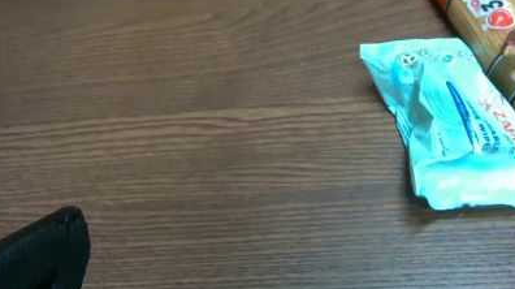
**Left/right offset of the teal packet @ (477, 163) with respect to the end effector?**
98 millimeters right

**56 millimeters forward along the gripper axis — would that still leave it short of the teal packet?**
yes

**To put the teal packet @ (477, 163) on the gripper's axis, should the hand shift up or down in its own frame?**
down

